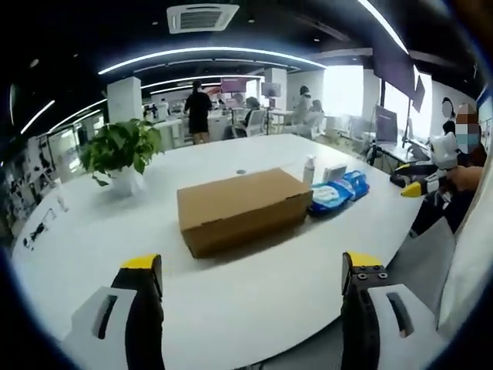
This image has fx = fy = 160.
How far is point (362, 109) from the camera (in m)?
3.648
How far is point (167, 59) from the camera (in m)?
3.240
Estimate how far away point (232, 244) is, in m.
0.331
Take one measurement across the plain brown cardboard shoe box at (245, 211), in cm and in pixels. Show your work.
True size ≈ 16.0 cm
Edge pixels: (238, 176), (252, 240)
Size in the image = √((252 - 238)² + (240 - 176)²) = 66 px
